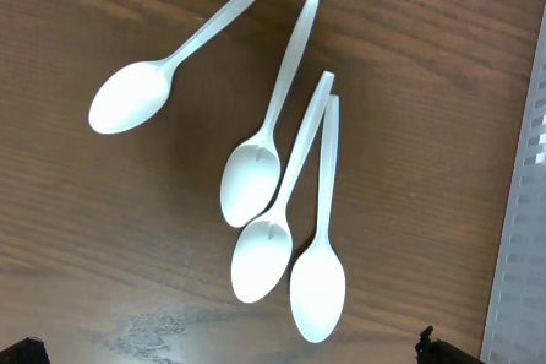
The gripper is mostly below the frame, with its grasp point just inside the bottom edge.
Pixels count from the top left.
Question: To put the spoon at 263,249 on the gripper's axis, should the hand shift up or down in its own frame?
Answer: down

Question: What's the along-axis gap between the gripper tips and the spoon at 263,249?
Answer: about 0.164 m

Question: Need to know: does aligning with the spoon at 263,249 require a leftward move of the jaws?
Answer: no

